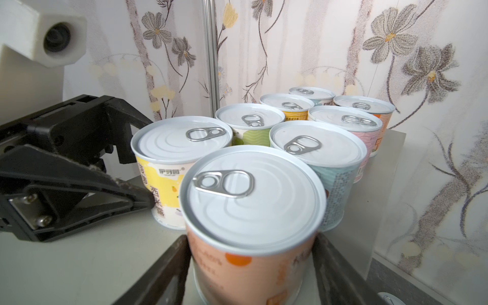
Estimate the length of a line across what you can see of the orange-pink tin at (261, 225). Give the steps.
Actual size ≈ 5.3 cm
Edge pixels: (186, 225), (320, 225)
Apparent size = 320 - 186 = 134 px
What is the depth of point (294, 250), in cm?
6.3
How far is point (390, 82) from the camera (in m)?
0.393
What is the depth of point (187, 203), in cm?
7.7
